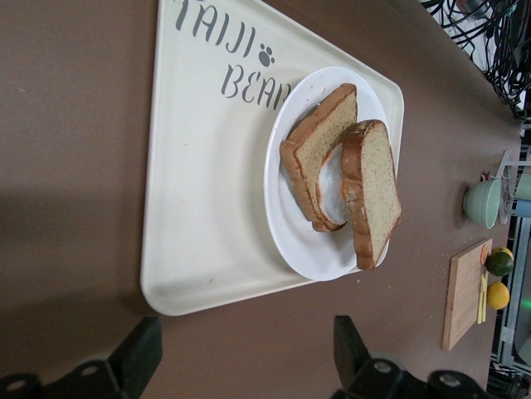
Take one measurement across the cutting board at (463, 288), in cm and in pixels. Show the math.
Physical span ≈ 26.6 cm
Edge pixels: (451, 347), (472, 245)
Span in pixels = √((472 - 451)² + (347 - 245)²) = 104 px
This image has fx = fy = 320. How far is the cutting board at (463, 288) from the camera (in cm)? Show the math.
Distance from the camera = focal length · physical span / span in pixels = 320 · 26.6 / 104 = 81.8 cm
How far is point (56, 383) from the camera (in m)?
0.107
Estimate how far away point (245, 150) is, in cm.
29.2
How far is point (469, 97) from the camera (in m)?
0.716
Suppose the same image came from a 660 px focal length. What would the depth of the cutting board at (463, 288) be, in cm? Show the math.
Distance from the camera = focal length · physical span / span in pixels = 660 · 26.6 / 104 = 168.8 cm
